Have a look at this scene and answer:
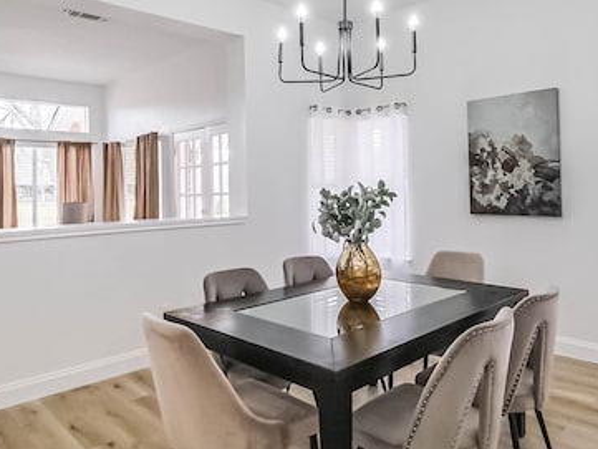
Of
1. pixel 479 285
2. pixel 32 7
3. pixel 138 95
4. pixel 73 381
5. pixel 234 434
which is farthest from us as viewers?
pixel 138 95

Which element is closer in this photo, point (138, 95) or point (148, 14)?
point (148, 14)

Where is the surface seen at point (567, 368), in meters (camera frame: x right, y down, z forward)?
(1.86, 0.99, 3.47)

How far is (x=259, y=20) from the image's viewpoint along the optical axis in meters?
4.18

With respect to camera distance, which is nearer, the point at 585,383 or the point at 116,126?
the point at 585,383

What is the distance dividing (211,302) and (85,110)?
611cm

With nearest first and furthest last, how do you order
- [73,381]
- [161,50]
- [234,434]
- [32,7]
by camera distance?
[234,434] < [73,381] < [32,7] < [161,50]

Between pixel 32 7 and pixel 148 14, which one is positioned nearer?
pixel 148 14

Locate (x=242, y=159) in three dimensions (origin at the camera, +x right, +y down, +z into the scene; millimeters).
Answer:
(-484, -568, 4220)

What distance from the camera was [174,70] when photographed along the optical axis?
19.3 ft

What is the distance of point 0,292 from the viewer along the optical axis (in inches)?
123

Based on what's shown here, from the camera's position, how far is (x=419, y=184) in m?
4.45

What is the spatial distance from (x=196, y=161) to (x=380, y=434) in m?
4.39

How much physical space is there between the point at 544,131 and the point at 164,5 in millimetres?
2989

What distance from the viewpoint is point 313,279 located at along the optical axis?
10.3ft

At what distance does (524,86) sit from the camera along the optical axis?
369 cm

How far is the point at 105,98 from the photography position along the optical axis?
7593 mm

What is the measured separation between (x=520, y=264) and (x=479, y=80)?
4.98 ft

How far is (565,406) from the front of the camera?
9.51ft

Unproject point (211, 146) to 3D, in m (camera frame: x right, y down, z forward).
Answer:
(-0.97, -0.88, 5.42)

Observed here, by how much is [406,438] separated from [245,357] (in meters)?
0.63

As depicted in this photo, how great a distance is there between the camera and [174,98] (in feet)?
19.3

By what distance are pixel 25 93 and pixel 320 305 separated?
6.42m
